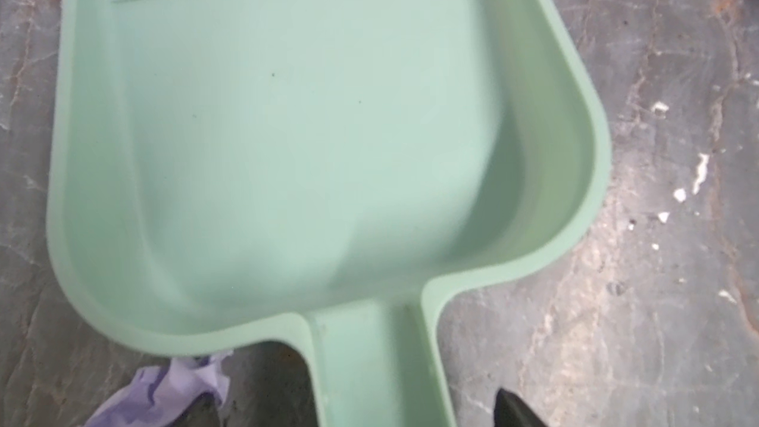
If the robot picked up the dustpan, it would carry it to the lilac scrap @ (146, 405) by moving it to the left in the frame.
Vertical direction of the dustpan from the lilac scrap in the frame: up
